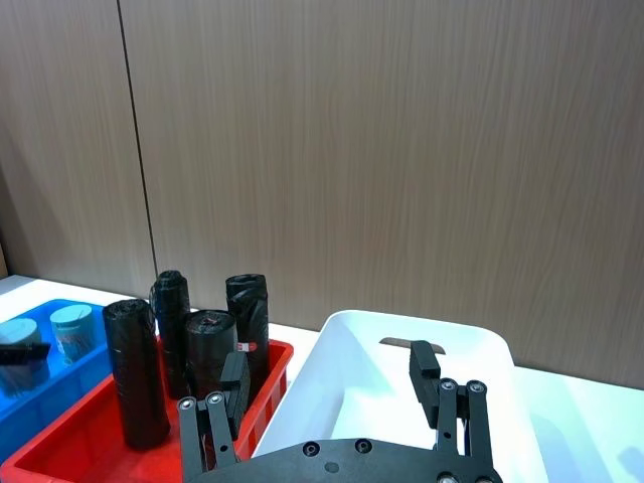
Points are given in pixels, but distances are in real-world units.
Q1. Judging from the image, how far is point 403,435 from point 598,323? Say it as you would aloud.
A1. Twenty-nine centimetres

Q2. Are the camera and point 598,323 more than 32 centimetres apart?
A2. Yep

Q3. How far from the camera would you say point 479,176 is? Say it as you would aloud.
A3. Fifty centimetres

Q4. Which is closer to the camera if you compare point 167,300 and point 221,334?
A4. Point 221,334

Q5. How far away from the viewer does point 460,96 sit? Say it as you would aloud.
A5. Forty-eight centimetres

Q6. distance camera point 512,369
Say it as you would aloud.
A6. Thirty-six centimetres

